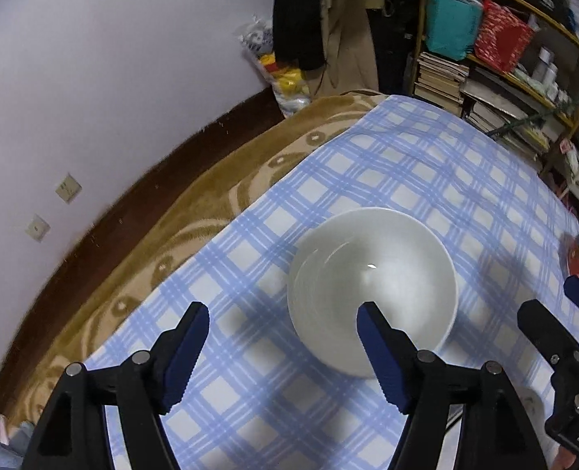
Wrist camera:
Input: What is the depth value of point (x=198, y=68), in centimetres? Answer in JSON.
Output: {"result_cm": 76.3}
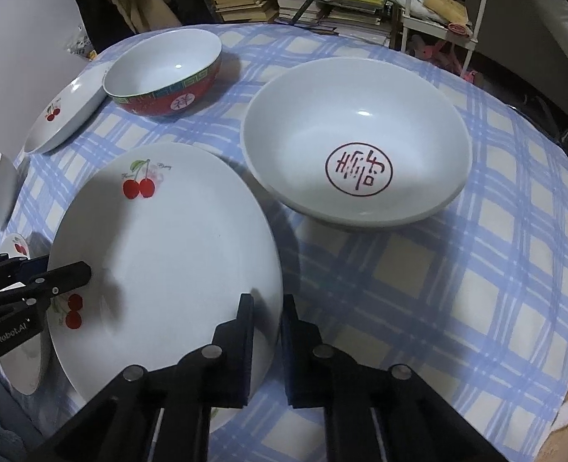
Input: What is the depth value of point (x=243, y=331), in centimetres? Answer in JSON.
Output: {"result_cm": 9.1}
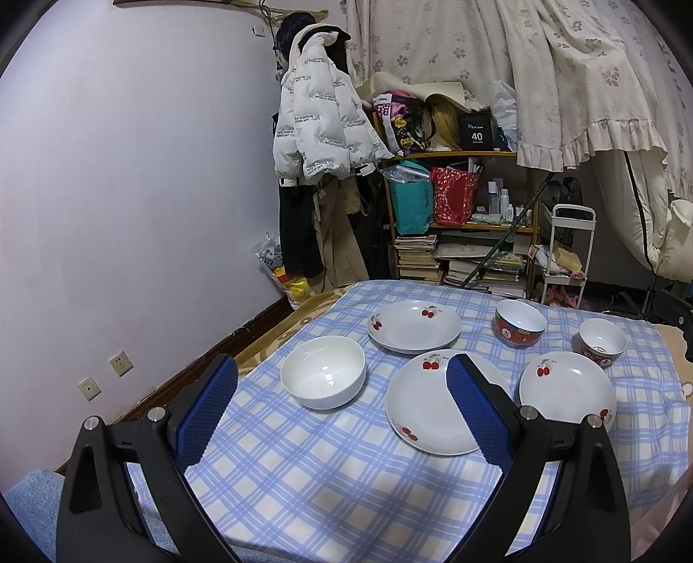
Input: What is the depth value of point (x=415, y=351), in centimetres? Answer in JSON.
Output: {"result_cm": 42.8}
